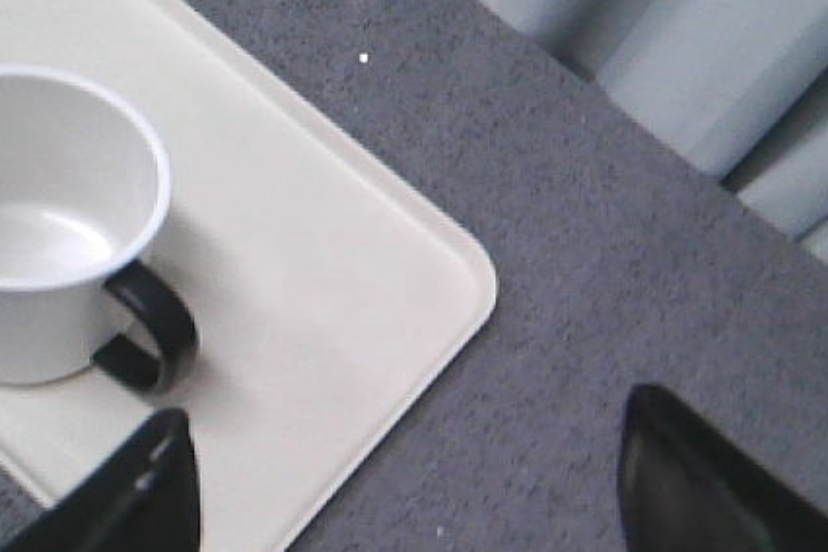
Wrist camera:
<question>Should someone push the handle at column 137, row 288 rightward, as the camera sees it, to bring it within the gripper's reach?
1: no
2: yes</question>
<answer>2</answer>
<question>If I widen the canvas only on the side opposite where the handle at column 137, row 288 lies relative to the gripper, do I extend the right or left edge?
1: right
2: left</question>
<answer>1</answer>
